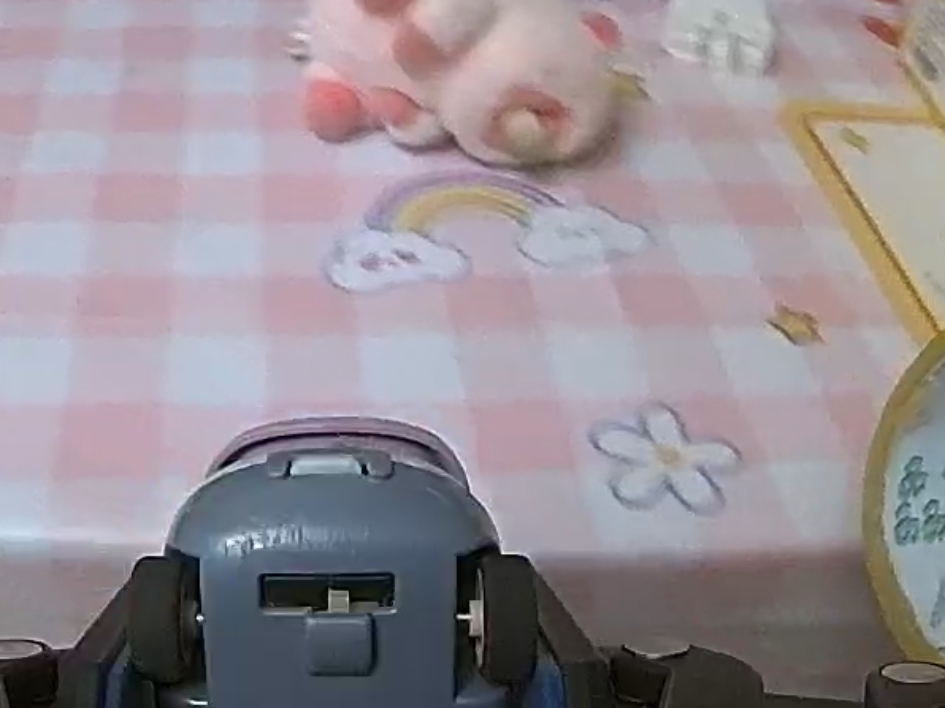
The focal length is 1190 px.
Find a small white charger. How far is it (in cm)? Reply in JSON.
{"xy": [717, 16], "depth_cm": 47.0}
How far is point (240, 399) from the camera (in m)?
0.32
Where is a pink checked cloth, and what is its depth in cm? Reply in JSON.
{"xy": [87, 235], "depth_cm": 36.8}
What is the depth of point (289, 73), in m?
0.45
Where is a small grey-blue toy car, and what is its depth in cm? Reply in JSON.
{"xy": [336, 678], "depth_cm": 11.8}
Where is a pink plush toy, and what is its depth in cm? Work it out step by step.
Position in the image: (460, 29)
Opposite edges: (307, 10), (615, 55)
Span in pixels = sqrt((615 - 307)^2 + (55 - 10)^2) = 311 px
Real span ≈ 10.4 cm
Distance = focal length * real span / span in pixels = 1190 * 10.4 / 311 = 39.8 cm
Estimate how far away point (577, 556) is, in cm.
28.5
